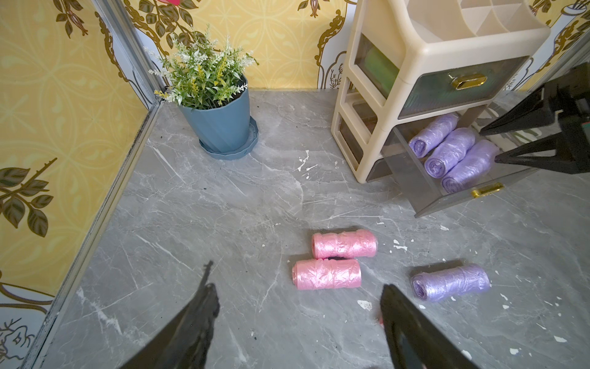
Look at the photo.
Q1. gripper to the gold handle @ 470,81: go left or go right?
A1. right

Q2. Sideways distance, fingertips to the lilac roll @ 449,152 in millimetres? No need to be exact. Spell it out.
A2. right: two hundred thirty-four millimetres

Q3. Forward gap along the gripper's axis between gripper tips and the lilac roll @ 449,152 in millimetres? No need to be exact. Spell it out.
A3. two hundred thirty-five millimetres

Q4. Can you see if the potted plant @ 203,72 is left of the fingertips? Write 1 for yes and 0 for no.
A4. 1

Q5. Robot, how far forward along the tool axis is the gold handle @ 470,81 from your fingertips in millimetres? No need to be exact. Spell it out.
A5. two hundred thirty-seven millimetres

